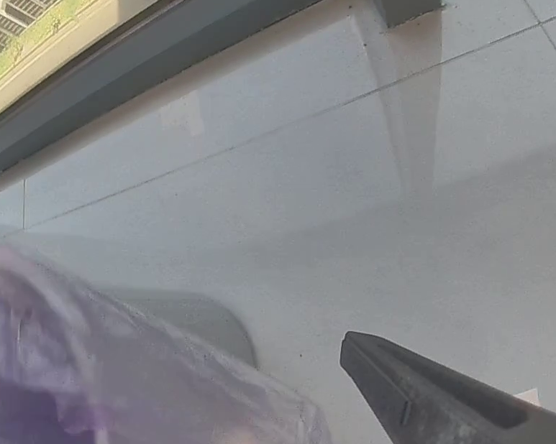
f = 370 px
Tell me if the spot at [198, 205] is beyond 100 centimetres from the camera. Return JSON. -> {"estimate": false}
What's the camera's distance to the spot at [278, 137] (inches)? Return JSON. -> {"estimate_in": 16.9}
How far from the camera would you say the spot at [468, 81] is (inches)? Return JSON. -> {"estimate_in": 14.1}
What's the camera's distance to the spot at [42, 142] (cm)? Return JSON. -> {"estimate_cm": 55.5}
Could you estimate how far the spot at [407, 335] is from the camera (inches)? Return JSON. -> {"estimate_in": 14.1}
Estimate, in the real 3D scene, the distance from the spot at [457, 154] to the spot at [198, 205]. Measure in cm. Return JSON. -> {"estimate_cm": 29.2}
